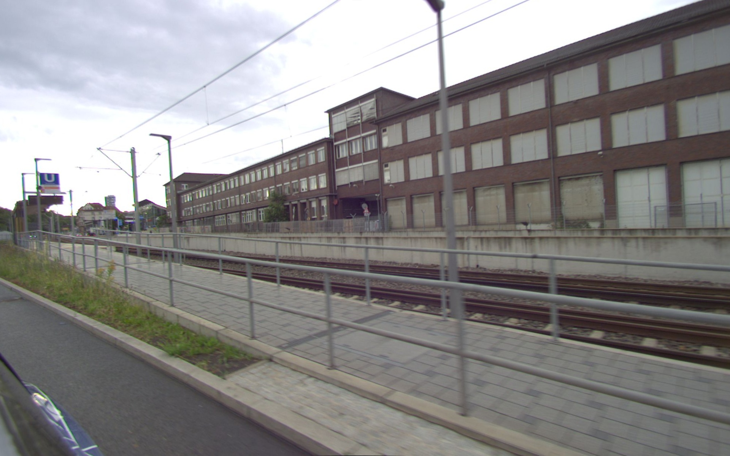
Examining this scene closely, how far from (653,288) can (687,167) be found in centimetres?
2564

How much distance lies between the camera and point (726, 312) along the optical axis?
6619 mm

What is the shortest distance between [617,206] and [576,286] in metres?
26.7

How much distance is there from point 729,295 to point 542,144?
94.4ft

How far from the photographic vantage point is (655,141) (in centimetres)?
2826

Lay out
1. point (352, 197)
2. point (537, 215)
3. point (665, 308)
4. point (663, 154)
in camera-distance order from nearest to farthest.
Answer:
1. point (665, 308)
2. point (663, 154)
3. point (537, 215)
4. point (352, 197)

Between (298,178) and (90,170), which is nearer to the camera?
(90,170)

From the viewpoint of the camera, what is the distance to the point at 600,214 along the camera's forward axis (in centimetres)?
3114

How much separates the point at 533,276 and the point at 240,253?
66.7ft

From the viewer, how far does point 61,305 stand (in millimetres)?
7696

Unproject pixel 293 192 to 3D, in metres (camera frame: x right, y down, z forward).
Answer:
(-11.03, -5.56, 63.79)

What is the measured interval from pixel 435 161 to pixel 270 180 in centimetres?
3651

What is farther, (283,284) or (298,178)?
(298,178)

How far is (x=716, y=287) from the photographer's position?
801 centimetres

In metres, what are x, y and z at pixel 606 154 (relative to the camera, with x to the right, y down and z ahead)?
(19.79, -5.66, 30.39)

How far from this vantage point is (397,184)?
46154mm

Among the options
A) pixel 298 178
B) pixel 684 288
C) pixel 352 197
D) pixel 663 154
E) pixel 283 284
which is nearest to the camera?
pixel 684 288

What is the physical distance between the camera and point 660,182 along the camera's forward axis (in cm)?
2836

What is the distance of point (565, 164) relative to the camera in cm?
3237

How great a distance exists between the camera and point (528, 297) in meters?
8.58

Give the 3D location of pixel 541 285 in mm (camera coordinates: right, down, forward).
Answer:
(4500, 1409, 9357)

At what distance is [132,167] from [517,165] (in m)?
31.9

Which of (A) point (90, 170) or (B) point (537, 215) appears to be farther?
(B) point (537, 215)
